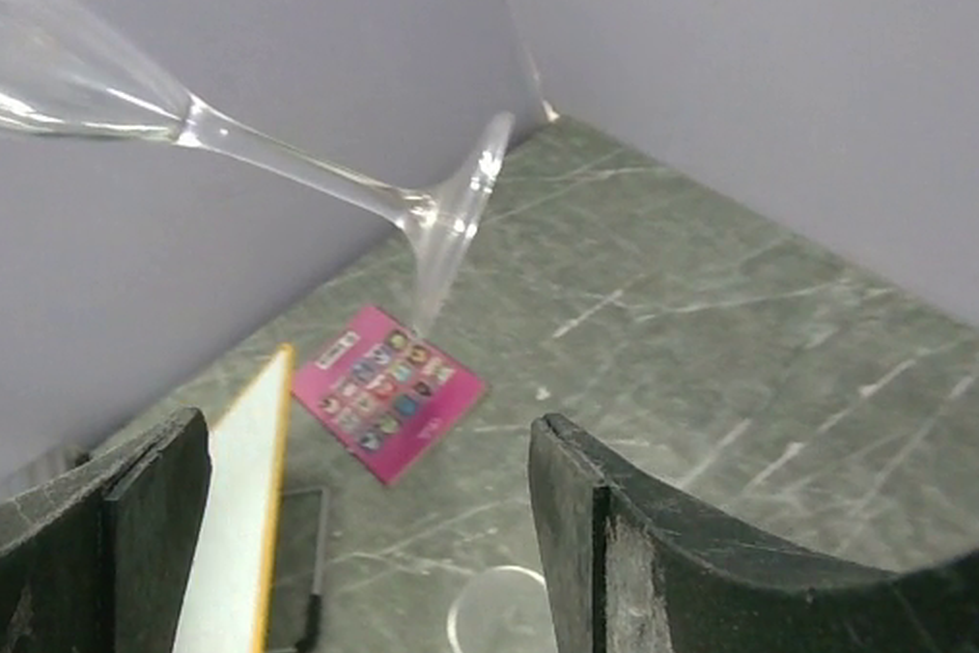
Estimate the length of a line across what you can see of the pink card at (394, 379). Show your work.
True size ≈ 12.7 cm
Opposite edges: (338, 436), (428, 346)
Size in pixels = √((428 - 338)² + (436 - 346)²) = 127 px
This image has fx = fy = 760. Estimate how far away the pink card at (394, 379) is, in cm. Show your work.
Distance = focal length · true size / size in pixels = 760 · 12.7 / 127 = 76.0 cm
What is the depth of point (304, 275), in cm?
93.8
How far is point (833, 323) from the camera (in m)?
0.612
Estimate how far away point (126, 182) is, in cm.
78.3
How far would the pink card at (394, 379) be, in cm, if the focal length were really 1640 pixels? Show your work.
Distance = focal length · true size / size in pixels = 1640 · 12.7 / 127 = 164.0 cm
